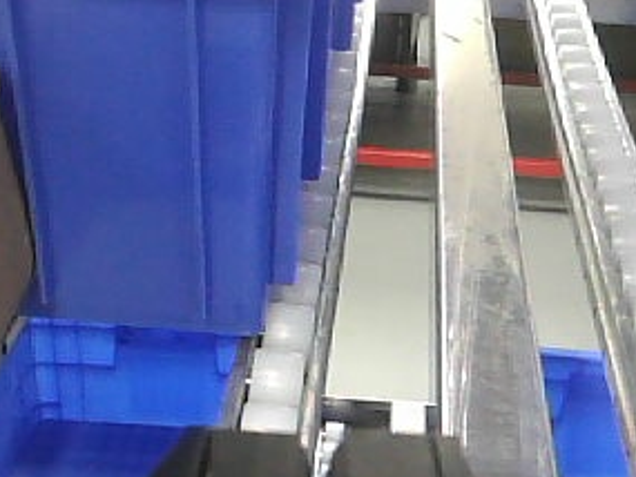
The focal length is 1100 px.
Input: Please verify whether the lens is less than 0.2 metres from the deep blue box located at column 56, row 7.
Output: Nope
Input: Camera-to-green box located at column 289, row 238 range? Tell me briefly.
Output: I don't see a green box.
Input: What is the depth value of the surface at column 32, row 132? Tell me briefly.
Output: Roughly 0.407 metres.
